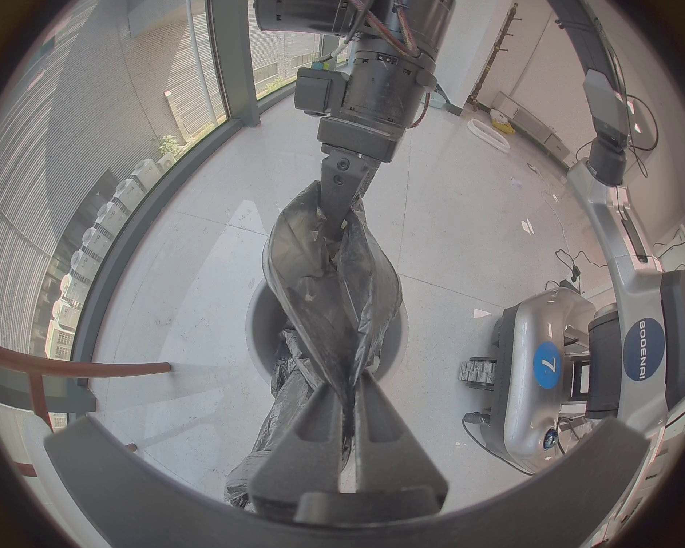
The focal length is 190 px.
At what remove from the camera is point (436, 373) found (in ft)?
1.523

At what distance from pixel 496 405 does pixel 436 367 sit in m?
0.198

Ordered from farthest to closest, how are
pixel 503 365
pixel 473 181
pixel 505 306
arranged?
1. pixel 473 181
2. pixel 505 306
3. pixel 503 365

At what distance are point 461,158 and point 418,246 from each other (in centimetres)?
86.4

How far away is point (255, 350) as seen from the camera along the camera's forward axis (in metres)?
0.230

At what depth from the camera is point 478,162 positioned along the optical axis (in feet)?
3.233

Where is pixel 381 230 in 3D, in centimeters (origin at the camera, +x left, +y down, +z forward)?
(-13.5, -15.1, 63.2)

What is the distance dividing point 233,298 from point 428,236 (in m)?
0.670

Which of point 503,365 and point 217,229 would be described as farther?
point 217,229

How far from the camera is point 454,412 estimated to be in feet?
1.373

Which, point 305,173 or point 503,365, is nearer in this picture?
point 503,365

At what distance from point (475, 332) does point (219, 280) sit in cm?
80.6

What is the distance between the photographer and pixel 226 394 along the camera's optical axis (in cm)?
36.7

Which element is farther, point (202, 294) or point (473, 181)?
point (473, 181)

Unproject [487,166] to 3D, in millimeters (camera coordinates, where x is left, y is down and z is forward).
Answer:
(-1000, -746, 990)

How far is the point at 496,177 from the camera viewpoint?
949 mm

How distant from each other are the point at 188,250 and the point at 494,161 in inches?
74.53

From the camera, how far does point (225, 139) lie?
70.9 cm

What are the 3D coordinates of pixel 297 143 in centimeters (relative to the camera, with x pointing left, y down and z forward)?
(21.2, -61.3, 76.8)

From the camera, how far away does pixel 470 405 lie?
42.7 centimetres

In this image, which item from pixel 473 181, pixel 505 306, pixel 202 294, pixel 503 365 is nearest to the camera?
pixel 503 365

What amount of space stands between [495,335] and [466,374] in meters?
0.177

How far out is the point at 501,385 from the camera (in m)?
0.295
